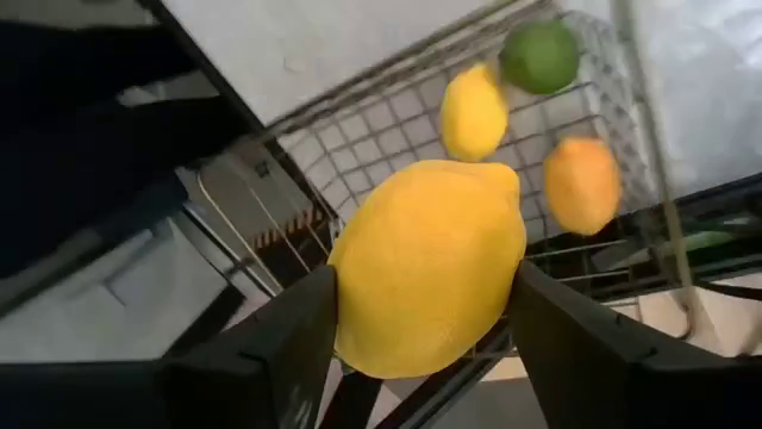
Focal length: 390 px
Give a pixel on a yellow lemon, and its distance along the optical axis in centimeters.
[430, 268], 9.5 cm
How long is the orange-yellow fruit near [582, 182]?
~7.4 cm
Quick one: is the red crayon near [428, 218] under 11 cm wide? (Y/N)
I don't see a red crayon.
